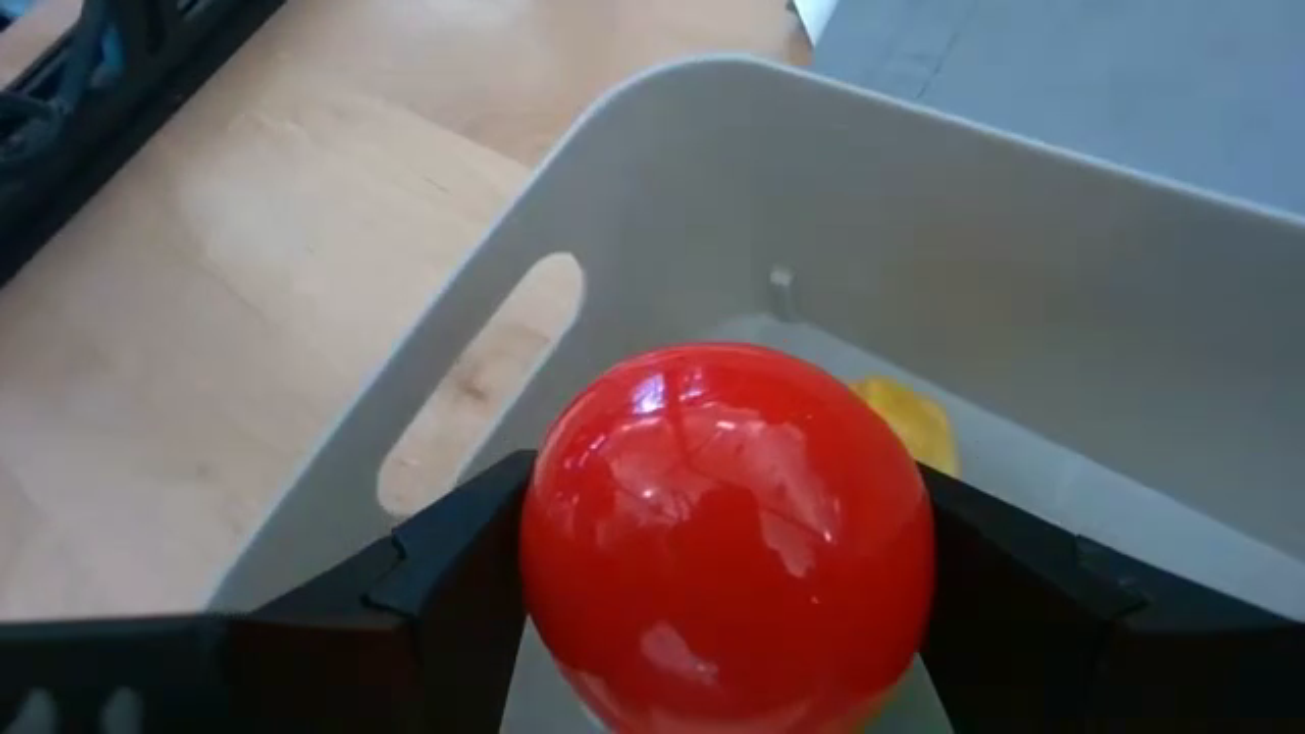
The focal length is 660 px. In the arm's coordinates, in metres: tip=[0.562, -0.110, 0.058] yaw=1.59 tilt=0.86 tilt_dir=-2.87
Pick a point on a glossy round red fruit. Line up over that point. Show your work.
Glossy round red fruit: at (724, 535)
Going straight down, the gripper lands at: (718, 488)
Offset right in the image: about 0.008 m
Offset up in the image: about -0.017 m
Image right, in the arm's axes = (cos(yaw), sin(yaw)) = (cos(1.59), sin(1.59)) = (-0.019, 1.000)
Image up, in the arm's axes = (-sin(yaw), cos(yaw)) = (-1.000, -0.019)
Move = offset right * image right + offset up * image up = 0.008 * (-0.019, 1.000) + (-0.017) * (-1.000, -0.019) = (0.017, 0.008) m
Goal = tip + move = (0.562, -0.110) + (0.017, 0.008) = (0.579, -0.102) m
Length of the move = sqrt(0.017^2 + 0.008^2) = 0.019 m
Lined up already (within 0.02 m)? 0.019 < 0.02, so yes
